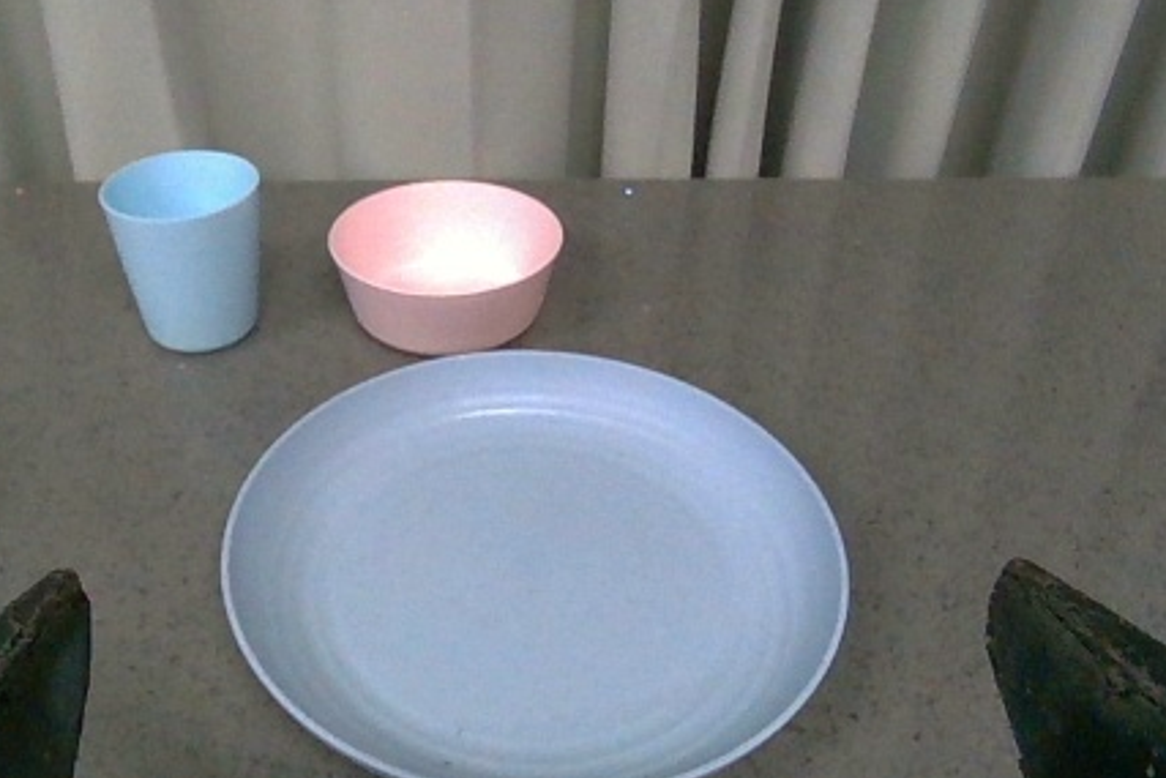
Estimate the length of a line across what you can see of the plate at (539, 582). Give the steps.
Real span ~ 21.5 cm
Edge pixels: (222, 581), (847, 581)
Apparent span = 847 - 222 = 625 px
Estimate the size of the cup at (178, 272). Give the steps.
Real span ~ 10.1 cm
Edge pixels: (178, 151), (178, 350)
Apparent span = 350 - 151 = 199 px
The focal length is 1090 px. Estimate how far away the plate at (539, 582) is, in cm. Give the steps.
Distance = focal length * real span / apparent span = 1090 * 21.5 / 625 = 37.5 cm
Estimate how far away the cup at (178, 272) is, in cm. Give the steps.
Distance = focal length * real span / apparent span = 1090 * 10.1 / 199 = 55.3 cm
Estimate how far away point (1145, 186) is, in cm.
68.7
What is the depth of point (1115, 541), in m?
0.425
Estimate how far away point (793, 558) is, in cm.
39.7
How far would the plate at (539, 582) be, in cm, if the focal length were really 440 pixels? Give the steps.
Distance = focal length * real span / apparent span = 440 * 21.5 / 625 = 15.1 cm
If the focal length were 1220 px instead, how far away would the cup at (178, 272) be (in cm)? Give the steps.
Distance = focal length * real span / apparent span = 1220 * 10.1 / 199 = 61.9 cm
